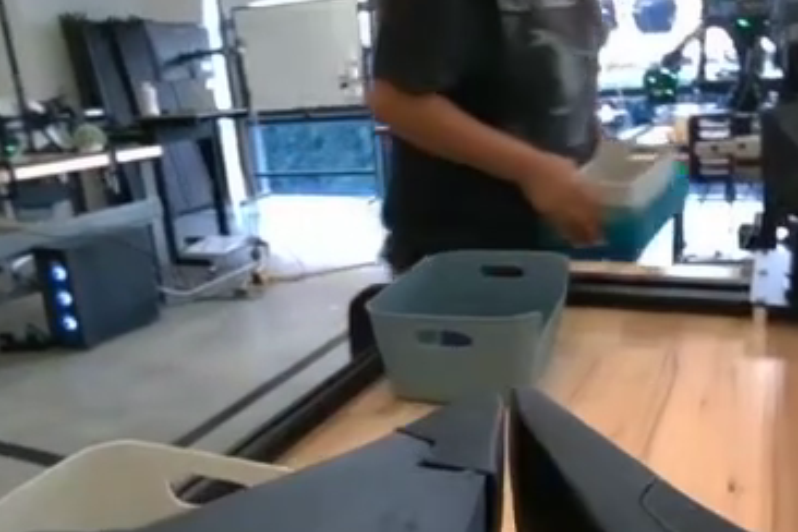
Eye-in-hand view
Q: Estimate how far the teal bin seen at (x=443, y=347) sits to the left or right of the gripper tips.
A: 0.005m left
Q: How far does the TCP still need to travel forward to reach the level of the teal bin seen at (x=443, y=347)?
A: 0.397m
